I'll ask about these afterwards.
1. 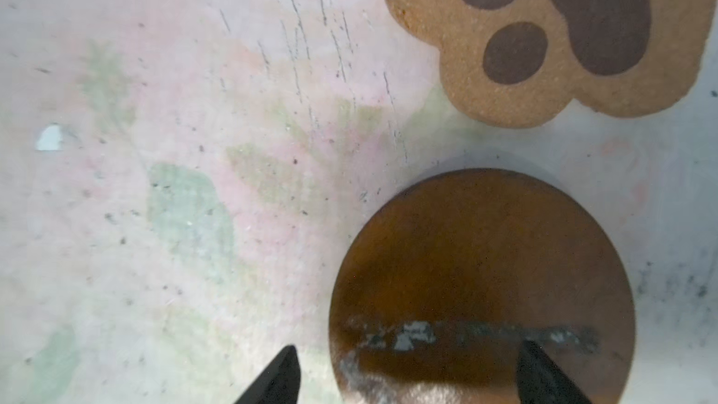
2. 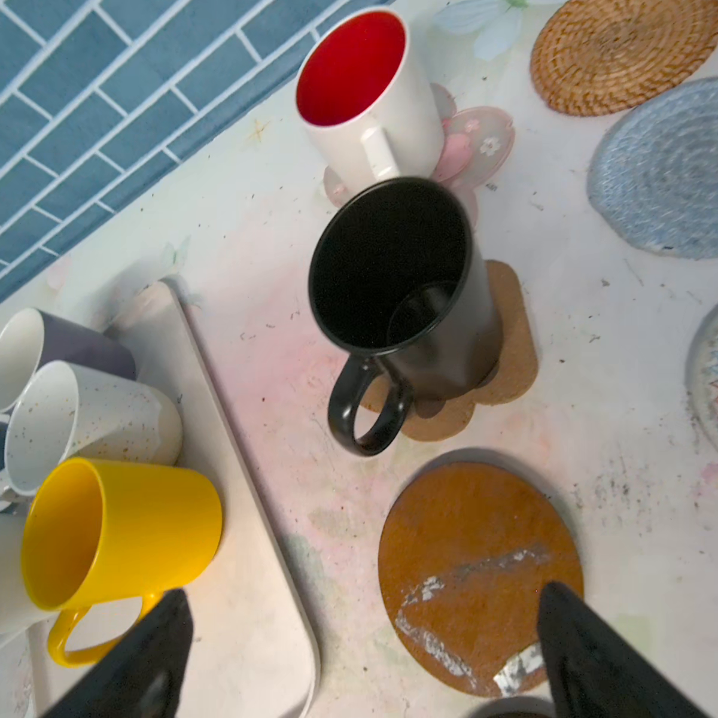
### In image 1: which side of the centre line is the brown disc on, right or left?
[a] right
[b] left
[a]

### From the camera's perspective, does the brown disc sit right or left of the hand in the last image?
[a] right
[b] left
[a]

